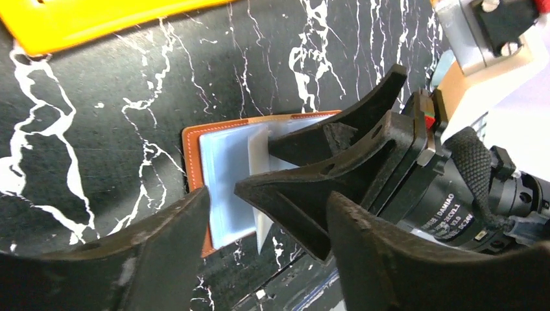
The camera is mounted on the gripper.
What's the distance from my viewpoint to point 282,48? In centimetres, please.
about 24.2 cm
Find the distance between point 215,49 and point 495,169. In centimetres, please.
about 19.1 cm
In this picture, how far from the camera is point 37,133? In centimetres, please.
about 14.9 cm
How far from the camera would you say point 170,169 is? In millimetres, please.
about 200 mm
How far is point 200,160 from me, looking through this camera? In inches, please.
about 8.3 in
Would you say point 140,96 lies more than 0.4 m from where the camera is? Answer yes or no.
no
